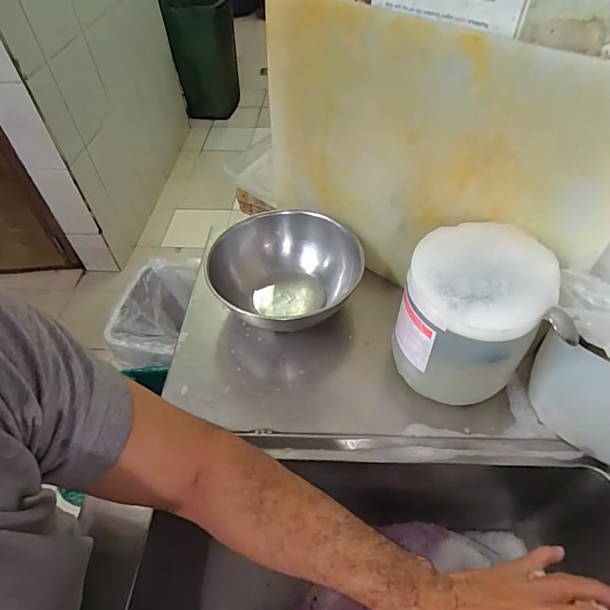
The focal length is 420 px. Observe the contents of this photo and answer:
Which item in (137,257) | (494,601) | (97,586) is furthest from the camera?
(137,257)

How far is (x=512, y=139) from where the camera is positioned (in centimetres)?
41.9

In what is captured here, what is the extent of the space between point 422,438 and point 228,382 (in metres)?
0.255

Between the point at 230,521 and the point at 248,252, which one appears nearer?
the point at 230,521

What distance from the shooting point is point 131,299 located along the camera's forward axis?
1.156 meters

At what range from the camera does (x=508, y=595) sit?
0.317m

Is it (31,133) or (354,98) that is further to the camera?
(31,133)

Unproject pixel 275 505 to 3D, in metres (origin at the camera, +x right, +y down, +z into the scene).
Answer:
(-0.023, 0.159, 0.332)

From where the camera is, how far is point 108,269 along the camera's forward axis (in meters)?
2.032

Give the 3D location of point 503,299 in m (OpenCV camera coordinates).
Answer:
(0.188, -0.005, 0.396)

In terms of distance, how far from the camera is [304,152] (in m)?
0.661

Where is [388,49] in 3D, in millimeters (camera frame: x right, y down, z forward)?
(96, -293, 480)

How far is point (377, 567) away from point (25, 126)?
1.762 meters

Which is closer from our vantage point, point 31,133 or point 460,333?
point 460,333

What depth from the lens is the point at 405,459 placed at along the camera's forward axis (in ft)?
1.612

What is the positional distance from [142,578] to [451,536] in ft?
1.365

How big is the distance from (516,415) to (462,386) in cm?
9.6

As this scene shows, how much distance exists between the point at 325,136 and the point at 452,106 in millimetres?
226

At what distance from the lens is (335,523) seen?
13.32 inches

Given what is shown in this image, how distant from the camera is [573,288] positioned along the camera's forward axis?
45.2cm

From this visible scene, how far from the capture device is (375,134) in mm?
533

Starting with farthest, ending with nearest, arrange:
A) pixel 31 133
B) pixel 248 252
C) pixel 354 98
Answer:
pixel 31 133 → pixel 248 252 → pixel 354 98

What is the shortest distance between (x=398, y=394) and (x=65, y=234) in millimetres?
1820
